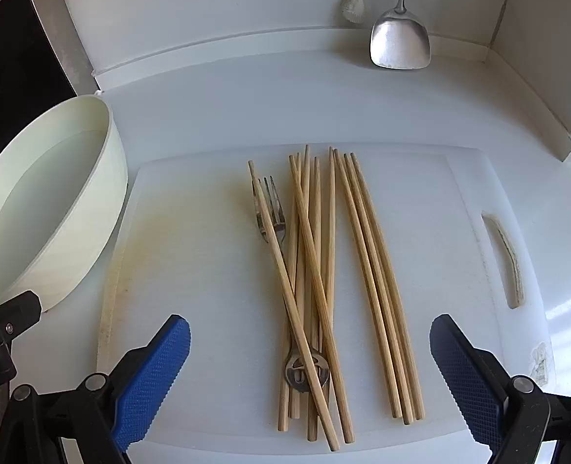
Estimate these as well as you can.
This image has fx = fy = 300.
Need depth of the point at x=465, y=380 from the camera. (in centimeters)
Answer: 7.1 cm
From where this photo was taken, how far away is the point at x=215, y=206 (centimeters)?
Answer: 26.4 cm
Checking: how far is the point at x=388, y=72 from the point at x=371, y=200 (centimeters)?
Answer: 25.4 cm
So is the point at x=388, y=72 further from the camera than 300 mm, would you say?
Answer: yep
